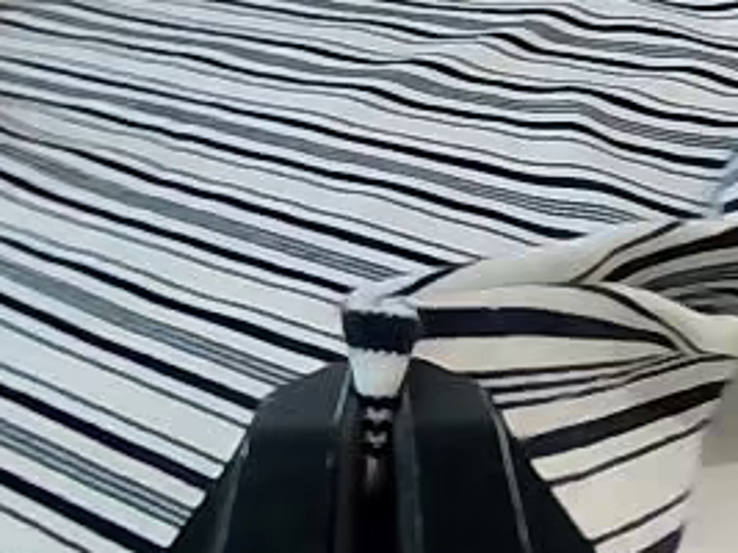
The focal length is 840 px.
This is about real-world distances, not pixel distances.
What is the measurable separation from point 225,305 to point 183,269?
0.061 feet

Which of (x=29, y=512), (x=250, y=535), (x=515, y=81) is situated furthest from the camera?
(x=515, y=81)

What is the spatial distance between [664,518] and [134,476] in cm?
9.8

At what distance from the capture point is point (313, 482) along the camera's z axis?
0.071 metres

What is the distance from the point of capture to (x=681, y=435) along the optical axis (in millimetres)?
135

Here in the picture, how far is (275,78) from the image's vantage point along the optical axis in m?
0.258

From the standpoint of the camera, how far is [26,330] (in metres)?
0.197

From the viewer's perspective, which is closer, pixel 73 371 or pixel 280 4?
pixel 73 371

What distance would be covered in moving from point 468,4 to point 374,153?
0.078 metres

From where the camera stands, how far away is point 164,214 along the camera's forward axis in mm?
219

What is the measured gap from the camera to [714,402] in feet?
0.456

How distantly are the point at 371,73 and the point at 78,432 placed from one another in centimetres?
13.6

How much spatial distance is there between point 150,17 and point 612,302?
225 millimetres

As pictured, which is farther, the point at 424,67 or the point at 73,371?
the point at 424,67

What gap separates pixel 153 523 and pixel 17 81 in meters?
0.183

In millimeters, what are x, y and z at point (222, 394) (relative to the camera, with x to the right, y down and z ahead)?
(-30, 24, 173)

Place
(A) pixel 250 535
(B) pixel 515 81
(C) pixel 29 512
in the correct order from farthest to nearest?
(B) pixel 515 81 → (C) pixel 29 512 → (A) pixel 250 535

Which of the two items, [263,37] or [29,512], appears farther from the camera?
[263,37]

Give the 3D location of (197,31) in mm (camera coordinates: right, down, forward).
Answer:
(-57, -81, 288)

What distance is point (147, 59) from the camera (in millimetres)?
279

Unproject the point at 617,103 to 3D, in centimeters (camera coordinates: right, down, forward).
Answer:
(6.5, -4.5, 22.2)

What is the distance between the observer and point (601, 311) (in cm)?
13.0

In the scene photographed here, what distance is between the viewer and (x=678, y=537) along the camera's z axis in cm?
12.9
